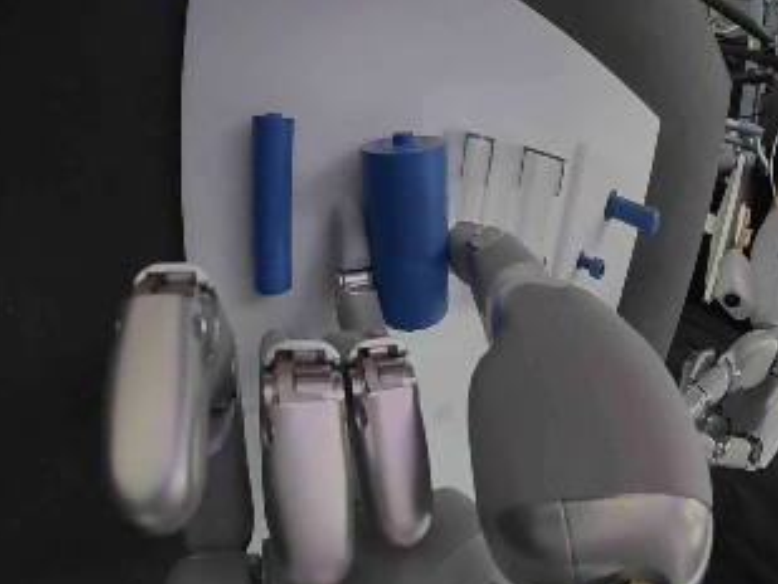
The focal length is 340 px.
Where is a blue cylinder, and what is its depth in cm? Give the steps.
Pixel: (404, 227)
Endpoints: (366, 232), (446, 232)
Size in the image = 446 - 366 = 80 px
Real size ~ 3.1 cm
Distance from the camera = focal length * real size / size in the image = 340 * 3.1 / 80 = 13.2 cm
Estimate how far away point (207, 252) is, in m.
0.11
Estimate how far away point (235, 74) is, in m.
0.10
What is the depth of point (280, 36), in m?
0.10
